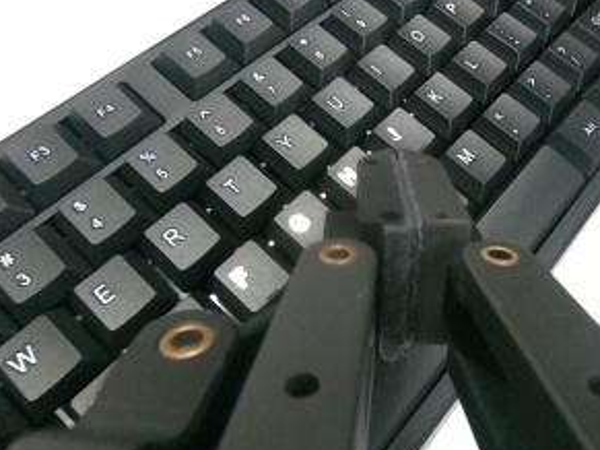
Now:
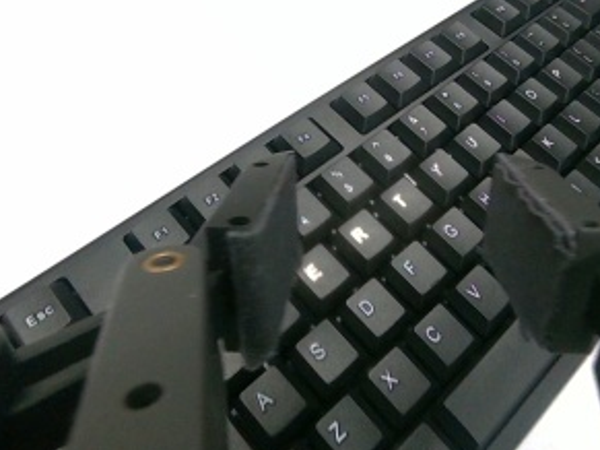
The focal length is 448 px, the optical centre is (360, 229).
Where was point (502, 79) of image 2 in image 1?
[380, 18]
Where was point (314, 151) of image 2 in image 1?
[118, 129]
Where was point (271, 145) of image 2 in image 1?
[65, 123]
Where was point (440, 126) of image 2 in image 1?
[295, 84]
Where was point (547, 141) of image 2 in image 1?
[435, 95]
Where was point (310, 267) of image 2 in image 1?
[101, 288]
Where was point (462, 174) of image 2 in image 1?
[321, 145]
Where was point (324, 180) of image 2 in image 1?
[132, 168]
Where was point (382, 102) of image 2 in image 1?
[219, 56]
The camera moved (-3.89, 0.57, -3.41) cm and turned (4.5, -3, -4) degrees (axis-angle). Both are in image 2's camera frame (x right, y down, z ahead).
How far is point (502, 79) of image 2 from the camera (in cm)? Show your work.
Match in image 1: (380, 18)
Lens distortion: small
Corrected for the turn = (380, 18) rotated by (-4.5, 3, 4) degrees = (416, 61)
Disparity in x = 416 - 502 = -86 px
Pixels from centre = 416 - 360 = 56 px
Depth = (focal length · move right - pixels from centre · move ahead) / disparity = (448 · (-3.89) - 56 · (-3.41)) / (-86) = (-1742.72 - (-190.96)) / (-86) = -1551.76 / (-86) = 18.0 cm
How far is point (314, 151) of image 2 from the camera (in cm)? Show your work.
Match in image 1: (118, 129)
Lens distortion: small
Corrected for the turn = (118, 129) rotated by (-4.5, 3, 4) degrees = (157, 152)
Disparity in x = 157 - 314 = -157 px
Pixels from centre = 157 - 360 = -203 px
Depth = (focal length · move right - pixels from centre · move ahead) / disparity = (448 · (-3.89) - (-203) · (-3.41)) / (-157) = (-1742.72 - 692.23) / (-157) = -2434.95 / (-157) = 15.5 cm
